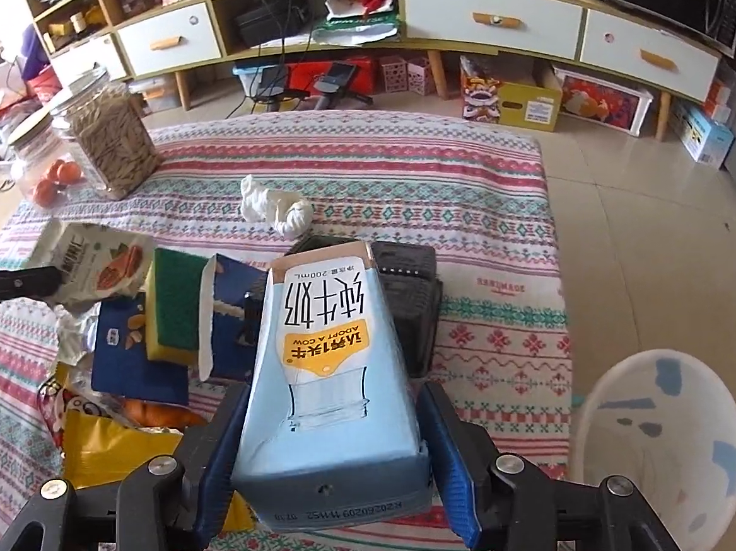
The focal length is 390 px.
Measured across, the blue milk carton at column 332, row 449 comes to 4.3 cm.
The segment joining the blue milk carton at column 332, row 449 and the yellow wrapper at column 101, row 449 has a length of 18.2 cm.
Seen from the camera, of the blue milk carton at column 332, row 449 and the yellow wrapper at column 101, row 449 the further one is the yellow wrapper.
